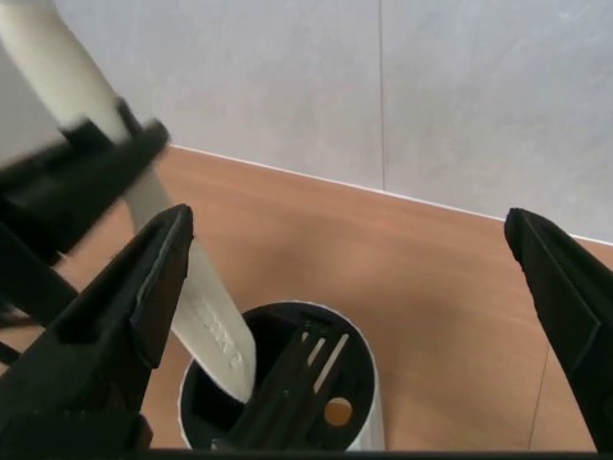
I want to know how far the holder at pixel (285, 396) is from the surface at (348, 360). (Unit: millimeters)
54 millimeters

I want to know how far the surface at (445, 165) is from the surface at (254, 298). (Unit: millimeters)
367 millimeters

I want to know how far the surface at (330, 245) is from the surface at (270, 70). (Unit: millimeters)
325 millimeters

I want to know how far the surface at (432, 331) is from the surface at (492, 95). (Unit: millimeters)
331 millimeters

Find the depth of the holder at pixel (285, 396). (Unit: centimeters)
30 centimeters

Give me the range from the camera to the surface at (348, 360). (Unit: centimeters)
32 centimeters

